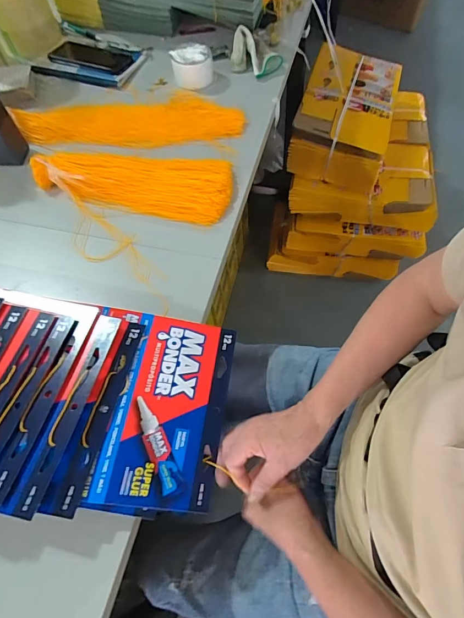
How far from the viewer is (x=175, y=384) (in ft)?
1.58

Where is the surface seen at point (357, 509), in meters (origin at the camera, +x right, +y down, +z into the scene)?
(0.137, 0.217, 0.395)

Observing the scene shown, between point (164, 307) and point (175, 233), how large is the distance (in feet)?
0.43

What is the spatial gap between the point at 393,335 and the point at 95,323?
360mm

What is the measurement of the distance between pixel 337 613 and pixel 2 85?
1020mm

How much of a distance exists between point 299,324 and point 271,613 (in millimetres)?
977

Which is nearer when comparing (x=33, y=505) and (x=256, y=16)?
(x=33, y=505)

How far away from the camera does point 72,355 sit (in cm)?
47.7

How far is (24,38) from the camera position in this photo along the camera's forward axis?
0.89 m

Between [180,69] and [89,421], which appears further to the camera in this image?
[180,69]

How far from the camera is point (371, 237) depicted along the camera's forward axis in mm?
1223

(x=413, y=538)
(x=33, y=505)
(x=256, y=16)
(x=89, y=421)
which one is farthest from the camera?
(x=256, y=16)

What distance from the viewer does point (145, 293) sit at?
1.928ft

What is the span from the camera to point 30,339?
1.567ft

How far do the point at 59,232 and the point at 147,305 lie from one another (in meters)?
0.20

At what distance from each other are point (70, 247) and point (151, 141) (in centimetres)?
26.7

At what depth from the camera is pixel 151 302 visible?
0.58 meters

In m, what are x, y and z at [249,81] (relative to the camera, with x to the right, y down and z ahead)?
(0.045, -0.502, 0.845)

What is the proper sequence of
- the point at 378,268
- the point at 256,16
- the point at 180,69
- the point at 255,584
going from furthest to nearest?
the point at 378,268, the point at 256,16, the point at 180,69, the point at 255,584

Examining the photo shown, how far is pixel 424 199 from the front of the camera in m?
1.11

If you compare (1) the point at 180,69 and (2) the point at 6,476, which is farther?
(1) the point at 180,69

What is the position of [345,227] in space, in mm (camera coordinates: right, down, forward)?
(389, -273, 1241)

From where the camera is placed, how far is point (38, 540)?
1.435 ft
